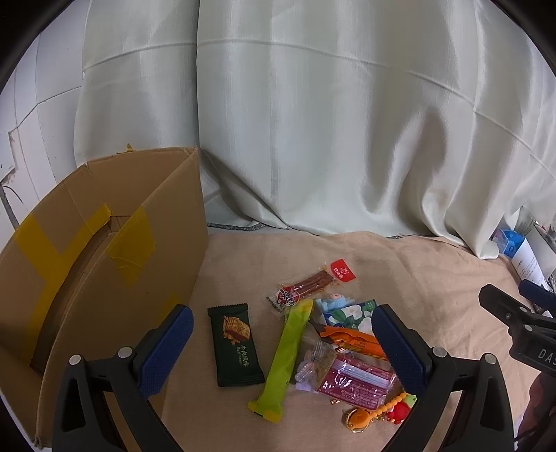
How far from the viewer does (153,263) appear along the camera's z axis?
6.36 inches

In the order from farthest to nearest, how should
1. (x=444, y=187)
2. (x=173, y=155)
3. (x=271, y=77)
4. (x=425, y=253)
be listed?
(x=425, y=253), (x=444, y=187), (x=173, y=155), (x=271, y=77)

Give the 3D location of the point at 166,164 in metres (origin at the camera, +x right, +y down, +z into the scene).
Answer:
(-0.158, -0.107, 0.250)

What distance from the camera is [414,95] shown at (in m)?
0.193

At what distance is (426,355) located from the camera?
0.189 feet

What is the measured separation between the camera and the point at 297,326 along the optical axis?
0.229 metres

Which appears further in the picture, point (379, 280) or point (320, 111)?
point (379, 280)

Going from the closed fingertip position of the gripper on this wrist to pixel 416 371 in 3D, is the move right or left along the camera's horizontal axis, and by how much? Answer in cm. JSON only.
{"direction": "right", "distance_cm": 4.9}

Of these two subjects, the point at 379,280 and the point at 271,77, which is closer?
the point at 271,77

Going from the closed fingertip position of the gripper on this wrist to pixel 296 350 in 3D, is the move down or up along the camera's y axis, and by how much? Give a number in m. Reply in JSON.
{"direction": "down", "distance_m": 0.083}

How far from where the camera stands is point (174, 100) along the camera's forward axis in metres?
0.207

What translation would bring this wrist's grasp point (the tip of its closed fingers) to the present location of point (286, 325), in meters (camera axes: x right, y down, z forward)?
(0.006, 0.059, 0.098)

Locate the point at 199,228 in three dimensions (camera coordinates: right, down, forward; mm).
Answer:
(-114, -20, 283)

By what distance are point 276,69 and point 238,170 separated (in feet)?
0.488

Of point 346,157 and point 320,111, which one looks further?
point 346,157

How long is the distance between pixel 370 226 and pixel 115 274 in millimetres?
412

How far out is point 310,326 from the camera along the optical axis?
244 mm

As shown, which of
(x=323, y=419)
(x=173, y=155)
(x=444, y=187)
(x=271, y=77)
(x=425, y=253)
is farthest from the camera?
(x=425, y=253)

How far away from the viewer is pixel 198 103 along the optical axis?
0.685 ft

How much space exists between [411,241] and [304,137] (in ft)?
0.919

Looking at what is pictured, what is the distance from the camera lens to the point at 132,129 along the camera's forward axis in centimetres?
21.5

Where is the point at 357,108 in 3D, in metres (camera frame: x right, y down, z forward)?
(0.114, -0.201, 0.262)

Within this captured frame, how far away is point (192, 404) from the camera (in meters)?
0.164

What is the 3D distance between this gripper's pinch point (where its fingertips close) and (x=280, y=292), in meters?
0.147

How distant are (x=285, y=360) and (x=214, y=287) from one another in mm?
138

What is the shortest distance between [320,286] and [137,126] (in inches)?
13.49

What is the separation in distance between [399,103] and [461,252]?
32.2 cm
